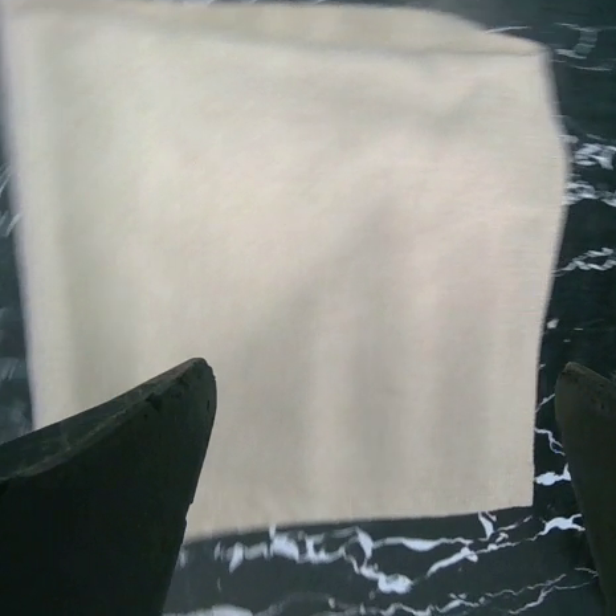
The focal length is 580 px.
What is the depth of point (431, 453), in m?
0.322
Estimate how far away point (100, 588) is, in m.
0.091
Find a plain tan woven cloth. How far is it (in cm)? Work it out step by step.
Pixel: (288, 162)
Edges: (20, 255), (549, 287)
Size in the image = sqrt((549 - 20)**2 + (287 - 255)**2) = 530 px
Physical size ~ 26.4 cm
Distance = focal length * physical size / size in the image = 580 * 26.4 / 530 = 28.9 cm
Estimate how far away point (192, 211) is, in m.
0.266
